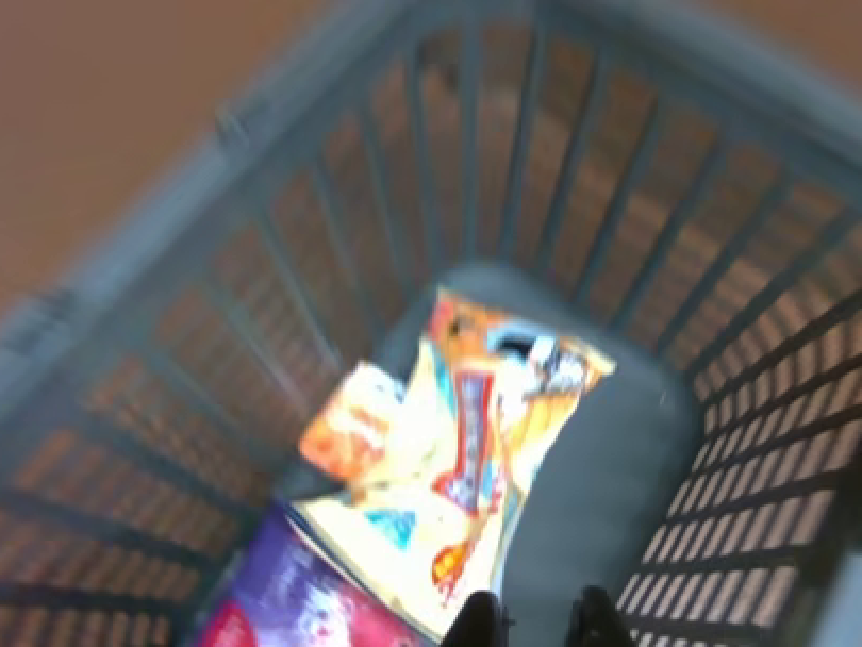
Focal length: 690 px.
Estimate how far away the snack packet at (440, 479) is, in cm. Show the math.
Real span ≈ 21.9 cm
Edge pixels: (366, 587), (545, 328)
Apparent span = √((545 − 366)² + (587 − 328)²) = 315 px
Depth = focal length × real span / apparent span = 690 × 21.9 / 315 = 48.0 cm
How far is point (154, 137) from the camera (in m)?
0.543
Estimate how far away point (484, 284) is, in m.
0.528
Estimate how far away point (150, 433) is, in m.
0.317
